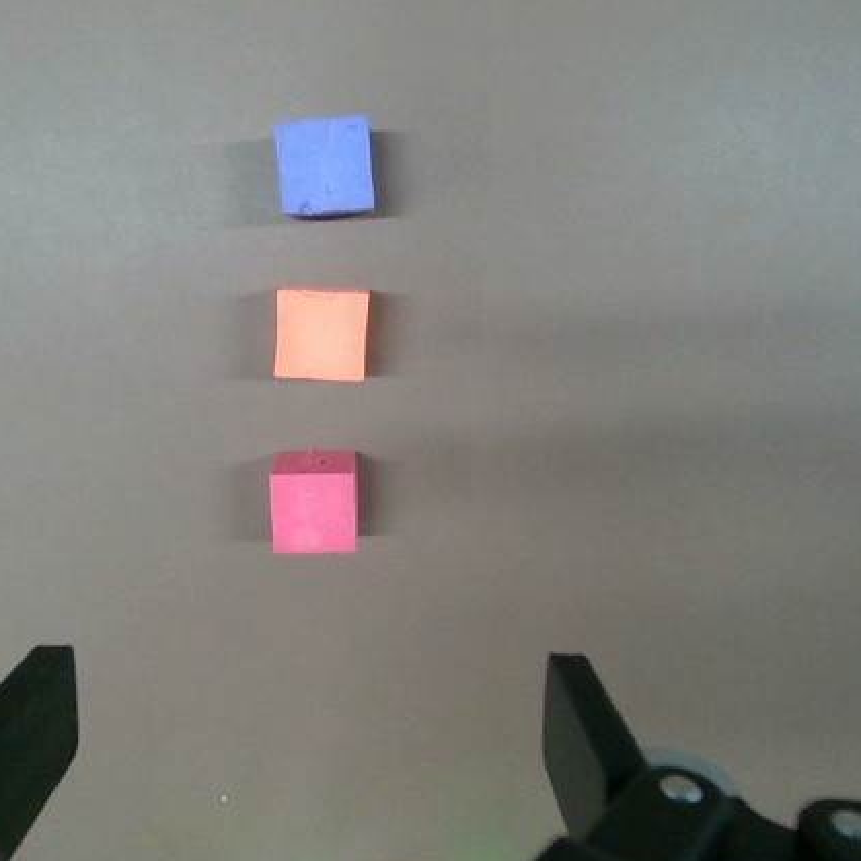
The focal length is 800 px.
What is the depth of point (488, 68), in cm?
56.5
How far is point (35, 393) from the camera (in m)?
0.608
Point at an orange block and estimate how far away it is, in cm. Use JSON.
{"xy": [319, 331], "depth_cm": 54.3}
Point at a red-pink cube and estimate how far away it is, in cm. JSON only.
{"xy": [317, 500], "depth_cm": 56.3}
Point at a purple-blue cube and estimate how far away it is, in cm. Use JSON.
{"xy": [325, 165], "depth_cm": 52.0}
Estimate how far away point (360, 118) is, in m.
0.515
